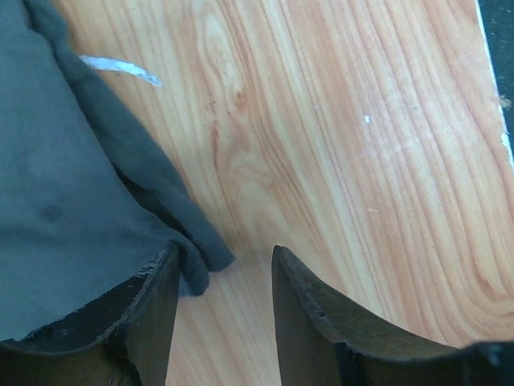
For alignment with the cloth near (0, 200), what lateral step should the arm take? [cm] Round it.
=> 9 cm to the left
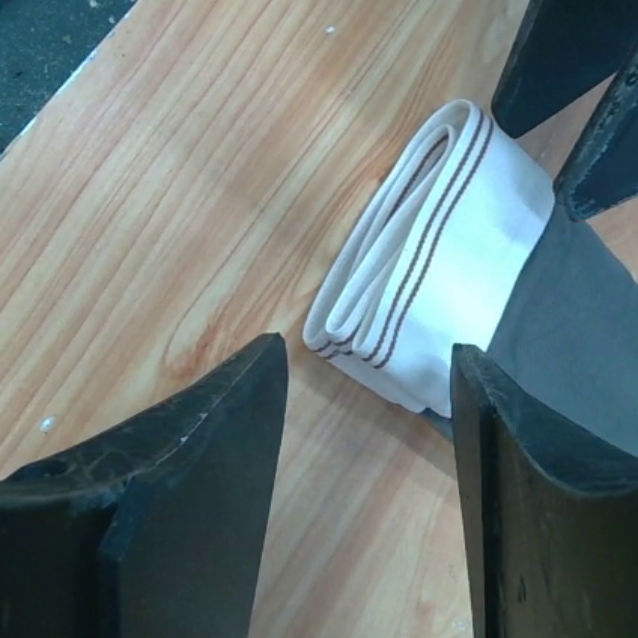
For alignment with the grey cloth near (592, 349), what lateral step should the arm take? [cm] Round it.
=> 7 cm to the right
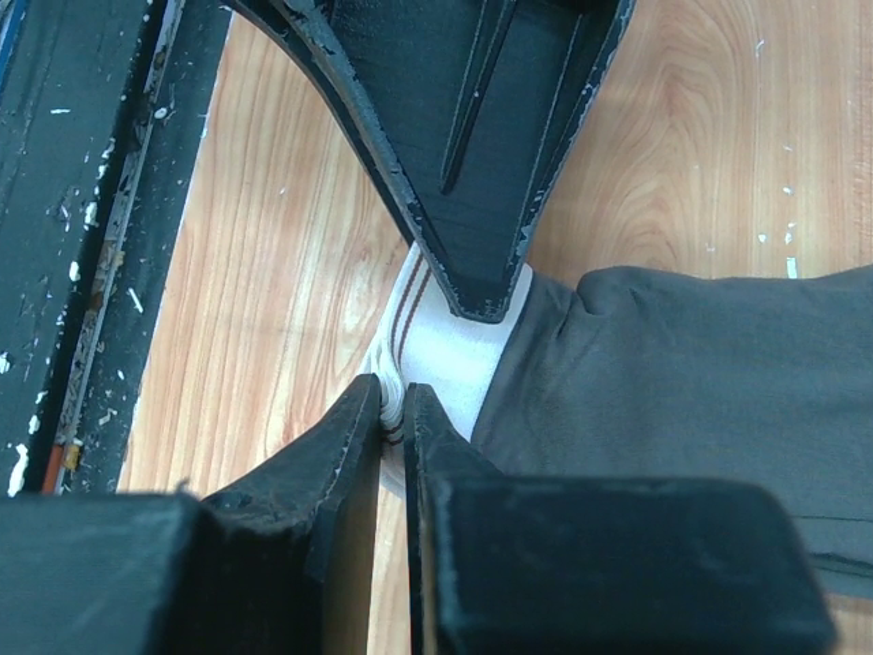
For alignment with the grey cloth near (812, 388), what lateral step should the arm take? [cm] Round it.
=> 12 cm to the right
